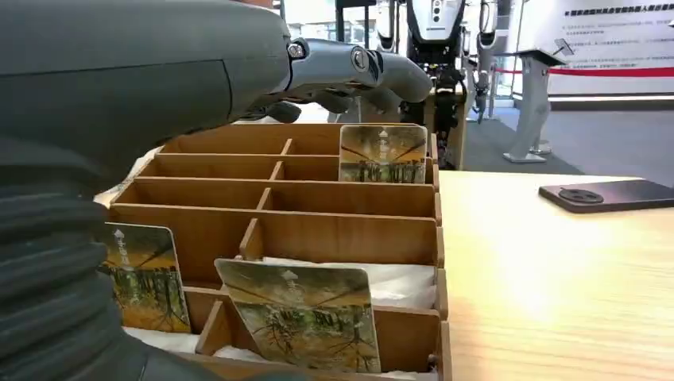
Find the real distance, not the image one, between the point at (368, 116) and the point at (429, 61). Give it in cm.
Approx. 74.7 centimetres.
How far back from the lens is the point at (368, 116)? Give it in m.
Approx. 2.613 metres.
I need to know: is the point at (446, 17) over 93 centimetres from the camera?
Yes.
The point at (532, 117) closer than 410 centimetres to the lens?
Yes.
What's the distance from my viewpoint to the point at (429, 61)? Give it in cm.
Approx. 193.8 centimetres.
